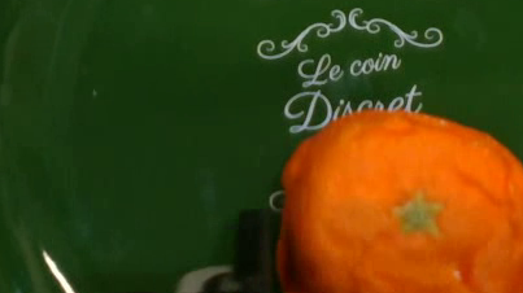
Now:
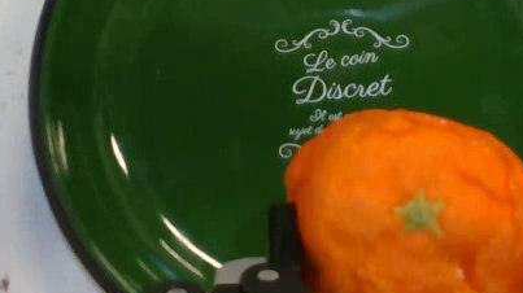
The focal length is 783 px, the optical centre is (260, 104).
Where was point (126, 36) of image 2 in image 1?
[45, 46]
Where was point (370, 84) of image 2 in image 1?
[392, 101]
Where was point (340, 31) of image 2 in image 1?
[347, 26]
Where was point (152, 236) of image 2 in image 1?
out of view
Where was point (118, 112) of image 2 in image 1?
[38, 157]
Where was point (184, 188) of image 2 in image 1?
[137, 263]
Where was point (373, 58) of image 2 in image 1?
[394, 63]
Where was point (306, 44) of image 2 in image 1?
[301, 46]
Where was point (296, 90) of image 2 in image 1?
[290, 112]
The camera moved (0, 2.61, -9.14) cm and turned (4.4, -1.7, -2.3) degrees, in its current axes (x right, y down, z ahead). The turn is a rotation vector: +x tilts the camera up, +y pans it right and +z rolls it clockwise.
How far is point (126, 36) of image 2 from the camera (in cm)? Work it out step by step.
Match in image 1: (45, 46)
Lens distortion: small
Without the rotation = (45, 46) rotated by (-4.4, 1.7, 2.3) degrees = (72, 98)
Parallax in y = 98 − 36 = 62 px
Pixels from centre = 98 − 104 = -6 px
Depth = (focal length × move down − pixels from centre × move ahead) ÷ parallax = (783 × 2.61 − (-6) × (-9.14)) ÷ 62 = (2043.63 − 54.84) ÷ 62 = 1988.79 ÷ 62 = 32.1 cm
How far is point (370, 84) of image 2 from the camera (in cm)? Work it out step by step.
Match in image 1: (392, 101)
Lens distortion: small
Without the rotation = (392, 101) rotated by (-4.4, 1.7, 2.3) degrees = (415, 167)
Parallax in y = 167 − 84 = 83 px
Pixels from centre = 167 − 104 = 63 px
Depth = (focal length × move down − pixels from centre × move ahead) ÷ parallax = (783 × 2.61 − 63 × (-9.14)) ÷ 83 = (2043.63 − (-575.82)) ÷ 83 = 2619.45 ÷ 83 = 31.6 cm
